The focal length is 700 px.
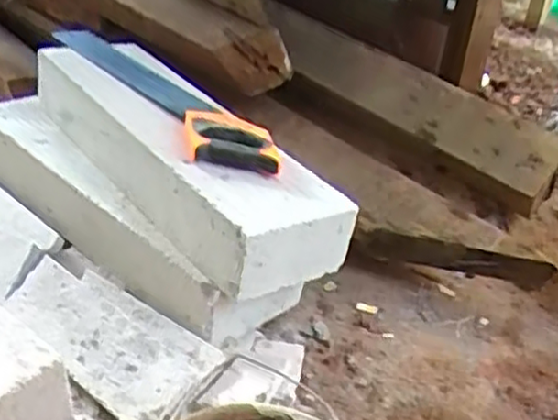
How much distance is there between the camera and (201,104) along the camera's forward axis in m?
1.02

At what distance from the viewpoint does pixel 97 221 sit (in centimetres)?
96.9

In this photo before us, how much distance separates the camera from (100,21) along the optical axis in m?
1.24

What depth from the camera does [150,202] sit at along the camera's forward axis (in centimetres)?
93.0

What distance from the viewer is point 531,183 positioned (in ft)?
3.58

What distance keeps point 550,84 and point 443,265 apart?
0.59 meters

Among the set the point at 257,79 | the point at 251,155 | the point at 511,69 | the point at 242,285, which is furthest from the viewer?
the point at 511,69

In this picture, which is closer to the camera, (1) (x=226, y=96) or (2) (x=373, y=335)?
(2) (x=373, y=335)

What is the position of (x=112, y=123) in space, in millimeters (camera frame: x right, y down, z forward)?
(-231, -120, 970)

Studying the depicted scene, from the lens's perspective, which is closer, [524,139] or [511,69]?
[524,139]

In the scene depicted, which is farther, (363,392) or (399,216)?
(399,216)

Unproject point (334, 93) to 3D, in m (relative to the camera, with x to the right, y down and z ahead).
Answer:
(0.093, -0.192, 1.165)

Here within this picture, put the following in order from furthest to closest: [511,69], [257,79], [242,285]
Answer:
[511,69], [257,79], [242,285]

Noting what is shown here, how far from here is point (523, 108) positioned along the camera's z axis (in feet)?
4.64

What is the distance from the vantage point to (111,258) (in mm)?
975

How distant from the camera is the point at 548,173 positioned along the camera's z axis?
3.483 ft

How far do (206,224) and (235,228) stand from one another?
0.06m

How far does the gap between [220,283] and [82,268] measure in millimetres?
244

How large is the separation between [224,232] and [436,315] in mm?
383

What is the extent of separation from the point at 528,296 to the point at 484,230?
7.11 inches

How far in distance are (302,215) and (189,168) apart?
0.513ft

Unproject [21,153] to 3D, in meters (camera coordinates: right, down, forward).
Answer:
(-0.387, -0.085, 1.049)

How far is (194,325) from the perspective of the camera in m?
0.88
